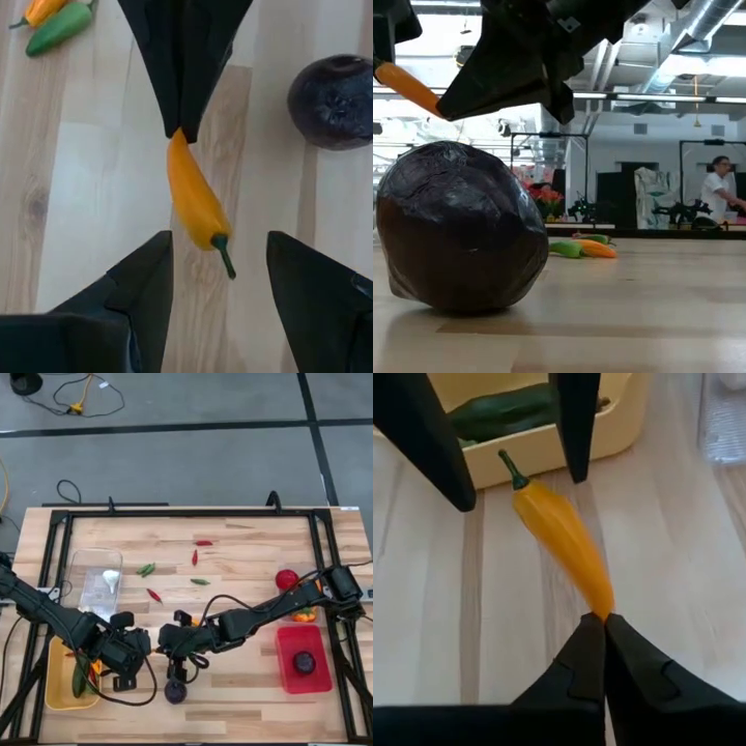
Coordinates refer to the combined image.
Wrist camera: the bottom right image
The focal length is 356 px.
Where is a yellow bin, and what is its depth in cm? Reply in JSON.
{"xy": [618, 433], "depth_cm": 25.7}
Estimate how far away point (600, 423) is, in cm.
24.1
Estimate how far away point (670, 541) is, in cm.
24.0
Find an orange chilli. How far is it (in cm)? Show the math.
Position in the image: (563, 551)
Edge pixels: (542, 544), (579, 514)
Size in the image = √((579 - 542)² + (544 - 514)²) = 48 px
True size ≈ 1.4 cm
Depth = focal length · true size / size in the image = 356 · 1.4 / 48 = 10.4 cm
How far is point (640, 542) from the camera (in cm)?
24.3
